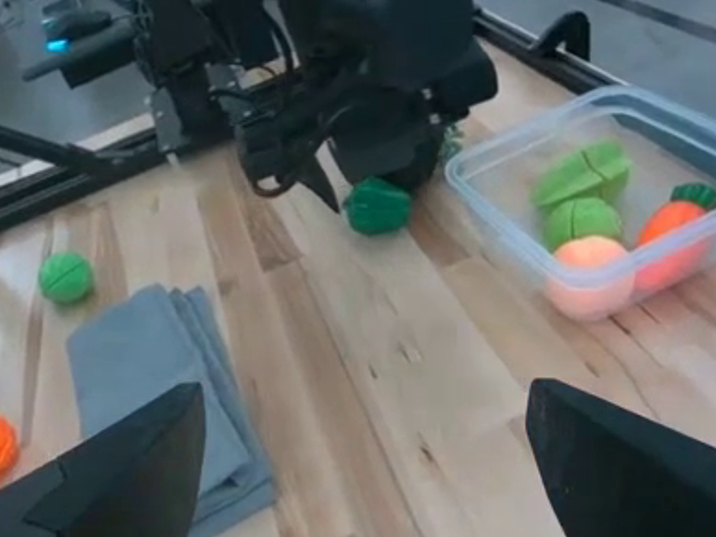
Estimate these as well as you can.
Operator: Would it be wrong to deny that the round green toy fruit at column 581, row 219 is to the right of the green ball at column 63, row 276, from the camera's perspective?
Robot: yes
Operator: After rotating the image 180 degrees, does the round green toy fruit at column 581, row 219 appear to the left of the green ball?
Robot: yes
